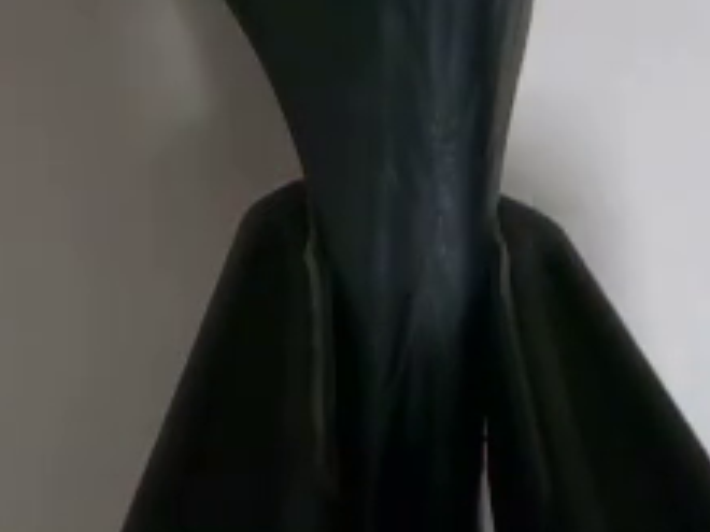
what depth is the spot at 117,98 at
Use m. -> 0.154
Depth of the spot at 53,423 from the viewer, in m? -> 0.149
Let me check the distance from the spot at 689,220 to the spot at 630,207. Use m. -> 0.009
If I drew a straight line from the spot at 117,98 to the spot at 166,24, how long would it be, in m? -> 0.013
